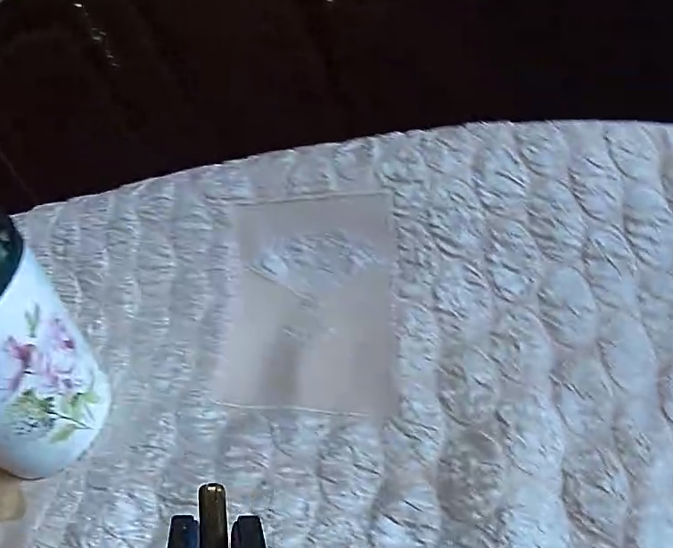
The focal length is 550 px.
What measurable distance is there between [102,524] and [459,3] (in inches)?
32.62

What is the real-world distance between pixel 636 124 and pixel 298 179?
213 millimetres

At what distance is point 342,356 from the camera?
28.2 centimetres

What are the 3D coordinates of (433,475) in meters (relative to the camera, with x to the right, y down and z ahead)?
(0.045, 0.084, 0.225)

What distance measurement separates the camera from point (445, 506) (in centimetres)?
21.3

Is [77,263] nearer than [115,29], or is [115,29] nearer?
[77,263]

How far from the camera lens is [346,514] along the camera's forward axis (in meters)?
0.220

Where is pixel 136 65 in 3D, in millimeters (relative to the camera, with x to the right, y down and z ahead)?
(-332, -392, 902)

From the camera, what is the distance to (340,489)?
229 millimetres

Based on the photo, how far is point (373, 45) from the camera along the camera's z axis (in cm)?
84.3

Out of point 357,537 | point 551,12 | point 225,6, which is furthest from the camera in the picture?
point 225,6

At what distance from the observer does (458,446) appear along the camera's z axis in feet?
0.762

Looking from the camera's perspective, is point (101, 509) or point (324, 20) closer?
point (101, 509)

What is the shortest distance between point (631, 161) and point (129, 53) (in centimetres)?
86.3

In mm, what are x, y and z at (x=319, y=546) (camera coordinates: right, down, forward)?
(-4, 113, 210)

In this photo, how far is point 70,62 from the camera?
0.897 metres

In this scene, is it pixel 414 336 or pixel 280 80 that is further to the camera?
pixel 280 80

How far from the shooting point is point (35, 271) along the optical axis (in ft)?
0.821

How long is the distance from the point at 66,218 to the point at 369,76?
2.066ft

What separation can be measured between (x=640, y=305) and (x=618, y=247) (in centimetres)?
3.3

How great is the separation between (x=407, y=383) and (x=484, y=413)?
0.135ft

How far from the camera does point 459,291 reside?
287 millimetres

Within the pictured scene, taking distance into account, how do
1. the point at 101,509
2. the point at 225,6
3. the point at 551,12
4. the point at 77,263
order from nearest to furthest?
1. the point at 101,509
2. the point at 77,263
3. the point at 551,12
4. the point at 225,6
